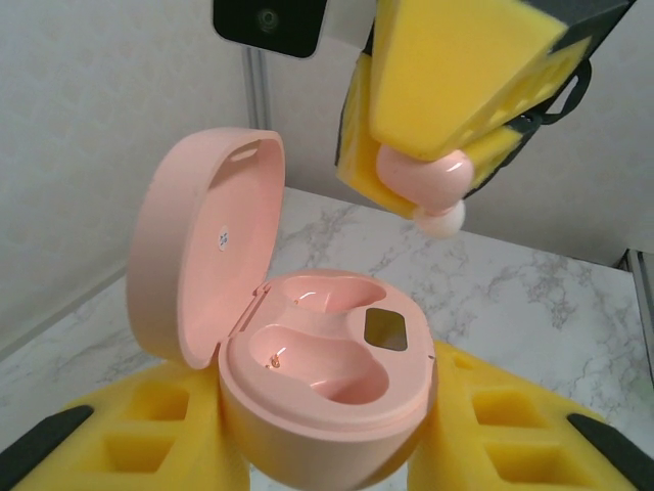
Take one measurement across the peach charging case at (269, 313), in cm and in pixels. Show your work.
Real size ≈ 5.8 cm
Edge pixels: (155, 174), (396, 468)
Apparent size = √((396 − 155)² + (468 − 174)²) = 380 px
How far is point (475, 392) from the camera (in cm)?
6.5
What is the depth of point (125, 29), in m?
0.546
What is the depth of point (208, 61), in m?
0.702
